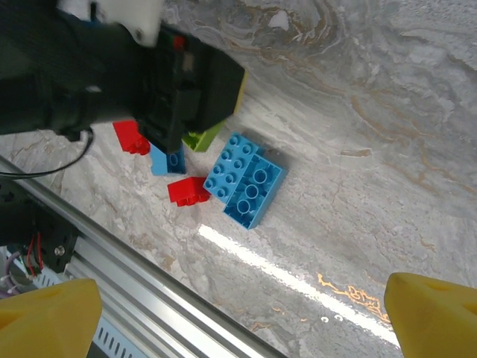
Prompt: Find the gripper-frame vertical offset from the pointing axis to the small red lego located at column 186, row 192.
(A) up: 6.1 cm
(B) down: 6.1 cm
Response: (B) down: 6.1 cm

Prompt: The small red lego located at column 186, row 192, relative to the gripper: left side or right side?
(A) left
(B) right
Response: (A) left

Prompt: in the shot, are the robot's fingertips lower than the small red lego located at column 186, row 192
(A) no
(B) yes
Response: (B) yes

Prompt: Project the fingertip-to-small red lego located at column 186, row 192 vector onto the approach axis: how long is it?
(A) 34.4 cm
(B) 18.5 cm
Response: (B) 18.5 cm

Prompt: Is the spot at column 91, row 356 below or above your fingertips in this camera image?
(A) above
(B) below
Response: (B) below

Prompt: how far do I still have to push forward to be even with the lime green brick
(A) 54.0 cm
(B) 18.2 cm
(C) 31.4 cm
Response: (B) 18.2 cm

